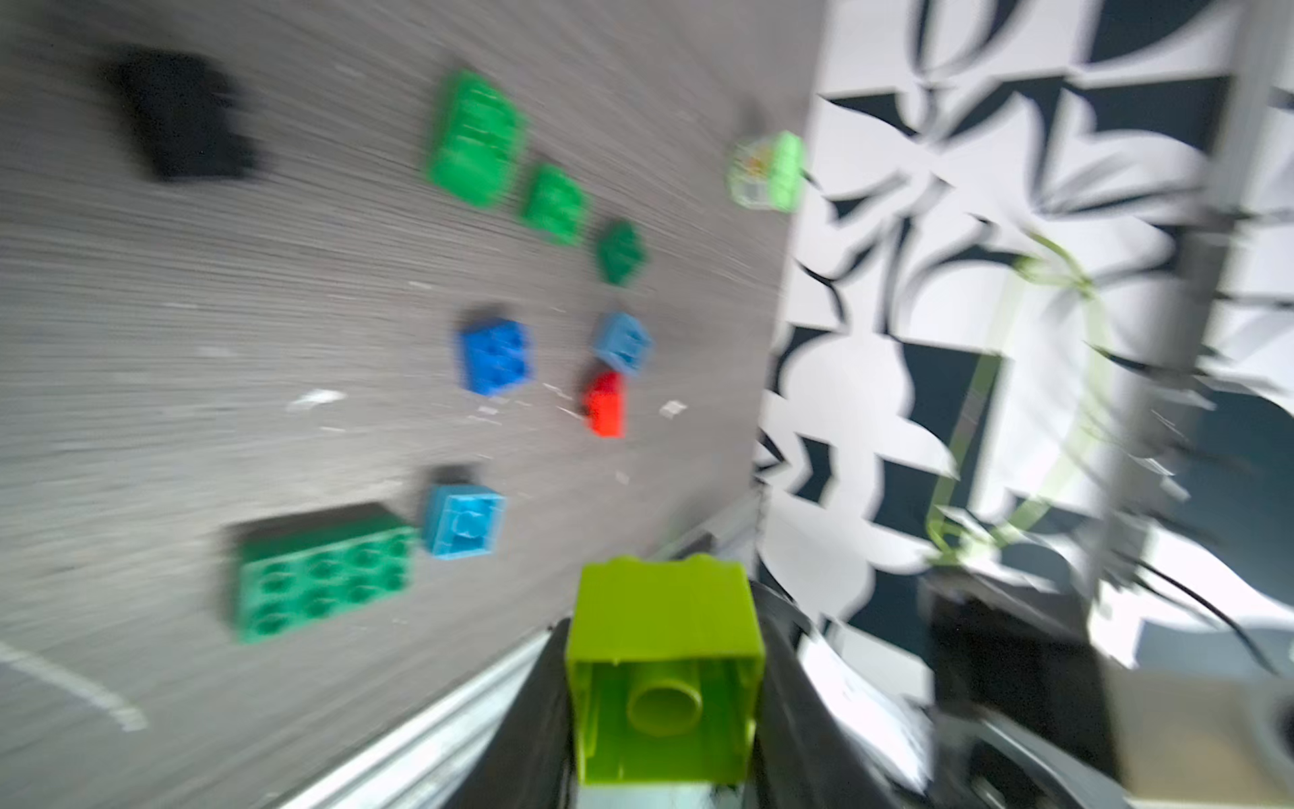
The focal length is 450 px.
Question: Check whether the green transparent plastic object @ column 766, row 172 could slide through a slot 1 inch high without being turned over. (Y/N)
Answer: N

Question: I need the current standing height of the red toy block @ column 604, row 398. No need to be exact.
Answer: 1 inch

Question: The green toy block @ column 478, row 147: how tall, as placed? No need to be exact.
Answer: 1 inch

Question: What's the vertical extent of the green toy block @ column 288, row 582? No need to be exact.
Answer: 1 inch

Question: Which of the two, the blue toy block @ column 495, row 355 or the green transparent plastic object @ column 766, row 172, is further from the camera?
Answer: the green transparent plastic object

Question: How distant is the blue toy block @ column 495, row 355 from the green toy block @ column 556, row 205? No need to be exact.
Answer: 3 inches

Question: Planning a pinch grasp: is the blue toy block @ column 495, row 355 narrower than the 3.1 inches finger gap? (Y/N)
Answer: Y

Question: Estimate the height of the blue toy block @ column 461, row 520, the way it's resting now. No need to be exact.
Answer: 1 inch

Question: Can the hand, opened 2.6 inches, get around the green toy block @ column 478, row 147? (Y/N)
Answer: Y

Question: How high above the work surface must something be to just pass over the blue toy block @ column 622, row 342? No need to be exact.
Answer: 1 inch

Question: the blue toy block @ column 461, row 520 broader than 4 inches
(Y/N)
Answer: N

